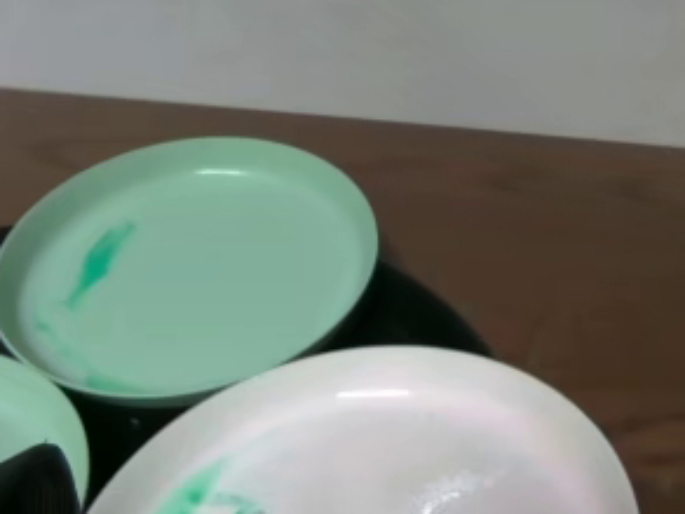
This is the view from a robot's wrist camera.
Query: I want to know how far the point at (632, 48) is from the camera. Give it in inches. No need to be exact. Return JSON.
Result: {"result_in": 21}
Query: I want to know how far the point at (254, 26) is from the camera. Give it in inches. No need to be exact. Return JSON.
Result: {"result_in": 23}
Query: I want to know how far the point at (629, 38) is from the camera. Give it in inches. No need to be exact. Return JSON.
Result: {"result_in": 21}
